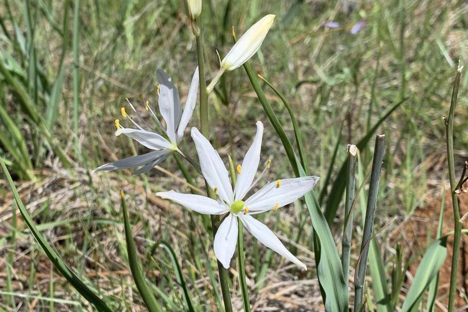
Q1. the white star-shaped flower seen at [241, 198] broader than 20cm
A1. no

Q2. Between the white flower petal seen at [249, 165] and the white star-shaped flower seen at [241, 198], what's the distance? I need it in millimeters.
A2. 18mm

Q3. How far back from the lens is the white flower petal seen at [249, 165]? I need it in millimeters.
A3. 370mm

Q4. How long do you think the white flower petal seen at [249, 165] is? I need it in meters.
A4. 0.039m

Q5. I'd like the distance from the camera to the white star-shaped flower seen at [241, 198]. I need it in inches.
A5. 14.9in

